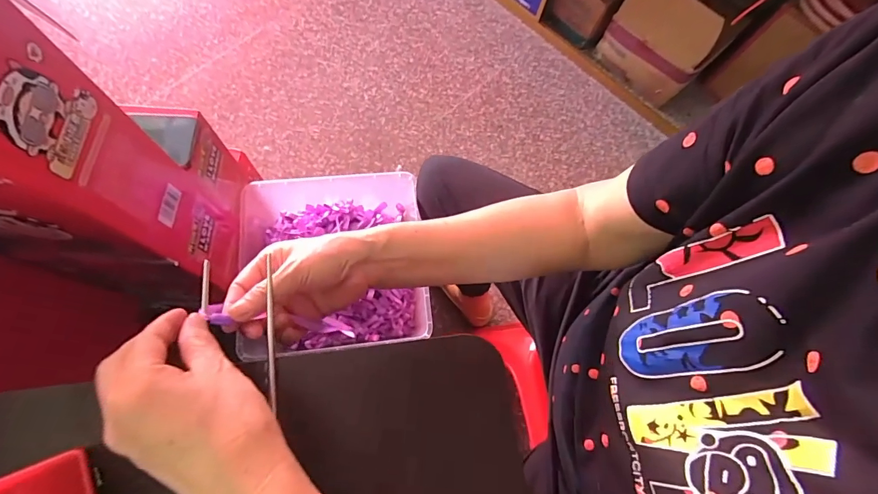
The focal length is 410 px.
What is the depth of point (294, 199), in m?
0.669
